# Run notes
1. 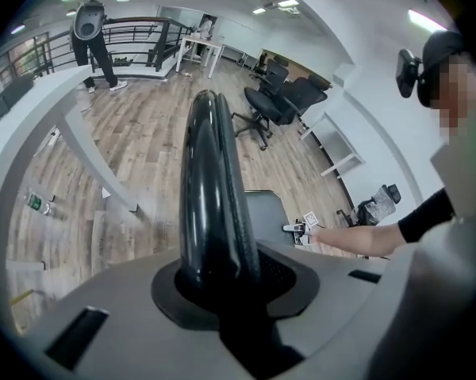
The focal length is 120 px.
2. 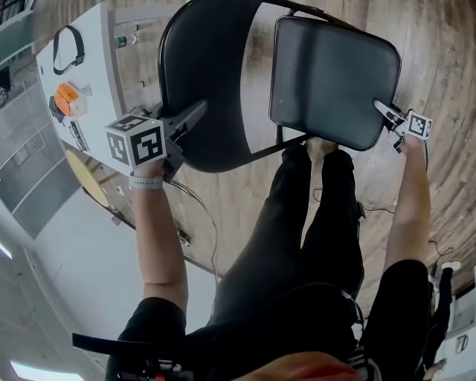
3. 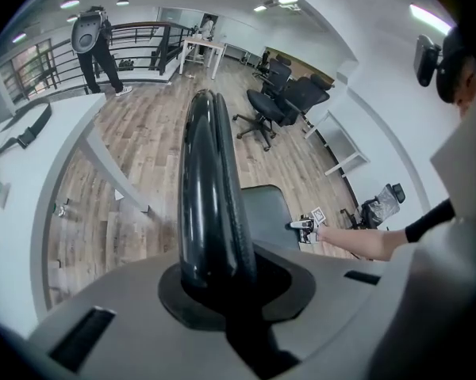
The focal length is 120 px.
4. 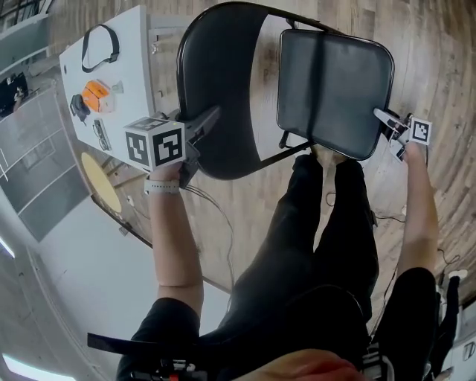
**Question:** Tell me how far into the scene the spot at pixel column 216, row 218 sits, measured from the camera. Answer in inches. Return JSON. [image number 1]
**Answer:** {"value_in": 2.9}

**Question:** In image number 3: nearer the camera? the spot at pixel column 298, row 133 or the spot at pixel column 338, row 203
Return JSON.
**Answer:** {"value": "spot at pixel column 338, row 203"}

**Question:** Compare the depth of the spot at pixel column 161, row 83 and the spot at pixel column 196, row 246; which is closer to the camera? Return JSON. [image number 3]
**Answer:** {"value": "spot at pixel column 196, row 246"}

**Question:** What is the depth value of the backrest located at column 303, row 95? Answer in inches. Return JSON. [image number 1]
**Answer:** {"value_in": 41.3}

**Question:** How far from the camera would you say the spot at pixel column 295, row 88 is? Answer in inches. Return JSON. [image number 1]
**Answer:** {"value_in": 43.3}

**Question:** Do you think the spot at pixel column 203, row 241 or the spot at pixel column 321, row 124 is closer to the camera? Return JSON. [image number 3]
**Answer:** {"value": "spot at pixel column 203, row 241"}

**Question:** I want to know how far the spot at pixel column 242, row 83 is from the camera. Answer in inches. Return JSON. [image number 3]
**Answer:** {"value_in": 97.6}

